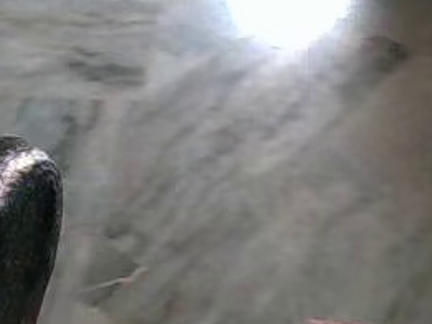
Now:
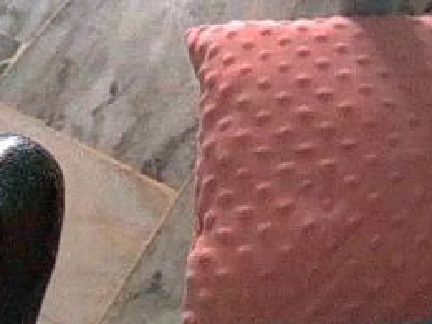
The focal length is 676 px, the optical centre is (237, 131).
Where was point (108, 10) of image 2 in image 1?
[225, 252]
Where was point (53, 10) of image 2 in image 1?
[176, 241]
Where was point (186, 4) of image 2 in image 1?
[299, 262]
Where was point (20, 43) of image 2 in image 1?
[139, 266]
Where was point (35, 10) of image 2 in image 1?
[160, 237]
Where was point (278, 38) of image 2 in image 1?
out of view
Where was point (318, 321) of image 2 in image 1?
out of view
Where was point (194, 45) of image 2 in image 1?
out of view
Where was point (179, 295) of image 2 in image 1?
out of view
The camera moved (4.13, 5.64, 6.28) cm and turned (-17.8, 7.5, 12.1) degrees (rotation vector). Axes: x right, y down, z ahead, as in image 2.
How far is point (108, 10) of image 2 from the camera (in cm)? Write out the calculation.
In image 1: (225, 252)
Lens distortion: small
Without the rotation = (225, 252) rotated by (17.8, -7.5, -12.1) degrees = (140, 51)
Parallax in y = 51 - 10 = 41 px
Pixels from centre = 51 - 131 = -80 px
Depth = (focal length × move down - pixels from centre × move ahead) / parallax = (676 × 5.64 - (-80) × 6.28) / 41 = (3812.64 - (-502.4)) / 41 = 4315.04 / 41 = 105.2 cm
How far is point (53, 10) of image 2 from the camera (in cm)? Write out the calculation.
In image 1: (176, 241)
Lens distortion: small
Without the rotation = (176, 241) rotated by (17.8, -7.5, -12.1) degrees = (88, 51)
Parallax in y = 51 - 10 = 41 px
Pixels from centre = 51 - 131 = -80 px
Depth = (focal length × move down - pixels from centre × move ahead) / parallax = (676 × 5.64 - (-80) × 6.28) / 41 = (3812.64 - (-502.4)) / 41 = 4315.04 / 41 = 105.2 cm
